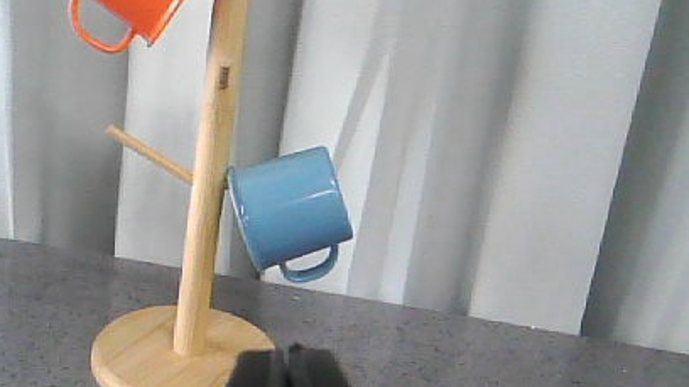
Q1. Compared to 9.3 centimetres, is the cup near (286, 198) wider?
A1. No

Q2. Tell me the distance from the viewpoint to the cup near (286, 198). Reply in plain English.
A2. I'd estimate 51.8 centimetres.

